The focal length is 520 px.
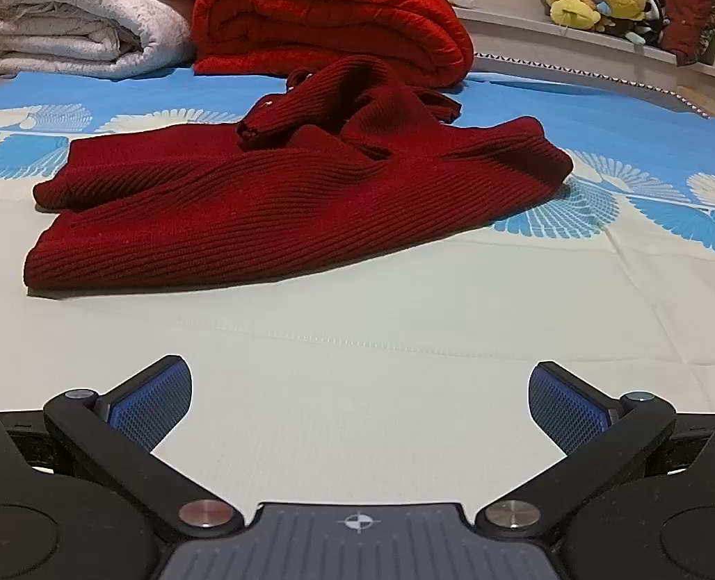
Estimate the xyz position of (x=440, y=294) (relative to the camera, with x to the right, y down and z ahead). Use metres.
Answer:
(0.065, 0.004, 0.407)

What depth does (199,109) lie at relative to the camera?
2.518ft

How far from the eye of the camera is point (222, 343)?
0.34 m

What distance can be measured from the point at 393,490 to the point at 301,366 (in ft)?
0.34

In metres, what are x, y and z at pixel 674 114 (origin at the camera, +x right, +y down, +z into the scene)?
(0.825, -0.438, 1.120)

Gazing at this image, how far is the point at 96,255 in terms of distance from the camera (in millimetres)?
361

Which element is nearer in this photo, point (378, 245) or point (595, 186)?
point (378, 245)

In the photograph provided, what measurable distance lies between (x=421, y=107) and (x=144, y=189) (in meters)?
0.41

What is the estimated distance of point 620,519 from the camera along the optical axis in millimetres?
55

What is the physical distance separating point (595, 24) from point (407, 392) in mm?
1583

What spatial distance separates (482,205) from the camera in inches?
20.32

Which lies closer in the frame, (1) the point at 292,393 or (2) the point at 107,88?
(1) the point at 292,393

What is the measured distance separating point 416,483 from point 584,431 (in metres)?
0.18

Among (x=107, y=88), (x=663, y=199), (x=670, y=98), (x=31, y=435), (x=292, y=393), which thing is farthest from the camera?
(x=670, y=98)

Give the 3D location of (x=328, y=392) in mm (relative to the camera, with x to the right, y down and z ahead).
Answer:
(-17, 62, 312)

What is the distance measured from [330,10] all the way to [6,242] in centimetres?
73.8

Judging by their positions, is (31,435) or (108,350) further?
(108,350)

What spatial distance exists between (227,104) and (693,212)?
2.392 feet

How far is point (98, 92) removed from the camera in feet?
2.73

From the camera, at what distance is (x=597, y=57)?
1372 mm

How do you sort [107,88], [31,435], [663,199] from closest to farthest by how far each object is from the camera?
1. [31,435]
2. [663,199]
3. [107,88]

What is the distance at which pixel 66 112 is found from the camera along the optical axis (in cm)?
72.8

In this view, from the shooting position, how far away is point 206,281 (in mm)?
388
